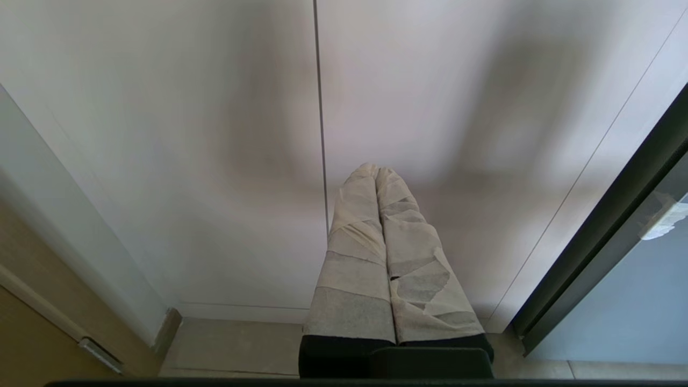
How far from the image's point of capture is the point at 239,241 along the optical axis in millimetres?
817

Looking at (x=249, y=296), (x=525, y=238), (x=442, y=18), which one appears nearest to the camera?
(x=442, y=18)

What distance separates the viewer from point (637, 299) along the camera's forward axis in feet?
2.468

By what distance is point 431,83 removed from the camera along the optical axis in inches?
20.37

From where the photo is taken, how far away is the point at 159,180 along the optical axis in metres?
0.684

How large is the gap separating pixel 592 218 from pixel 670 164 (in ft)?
0.618

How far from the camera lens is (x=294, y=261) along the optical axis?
2.844 feet

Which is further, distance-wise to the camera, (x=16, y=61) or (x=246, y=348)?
(x=246, y=348)

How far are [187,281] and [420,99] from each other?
0.789 m

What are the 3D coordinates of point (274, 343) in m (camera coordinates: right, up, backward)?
(-0.206, -0.458, -1.076)

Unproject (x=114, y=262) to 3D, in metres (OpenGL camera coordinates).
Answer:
(-0.526, -0.161, -0.817)

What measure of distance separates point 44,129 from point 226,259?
0.439 meters

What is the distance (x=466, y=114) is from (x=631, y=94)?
0.235 meters

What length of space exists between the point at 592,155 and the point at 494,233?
0.234 m

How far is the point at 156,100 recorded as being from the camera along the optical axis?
1.834 feet

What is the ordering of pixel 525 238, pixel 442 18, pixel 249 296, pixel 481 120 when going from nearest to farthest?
pixel 442 18 → pixel 481 120 → pixel 525 238 → pixel 249 296

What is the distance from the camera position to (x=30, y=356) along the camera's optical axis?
0.642 metres

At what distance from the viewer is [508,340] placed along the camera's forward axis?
1.058 meters

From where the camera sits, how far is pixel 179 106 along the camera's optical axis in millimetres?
564

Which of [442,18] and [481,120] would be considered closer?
[442,18]

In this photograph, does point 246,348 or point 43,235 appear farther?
point 246,348

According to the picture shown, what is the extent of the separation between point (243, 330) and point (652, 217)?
1.048 m

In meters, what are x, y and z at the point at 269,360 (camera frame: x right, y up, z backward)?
(-0.217, -0.496, -1.042)
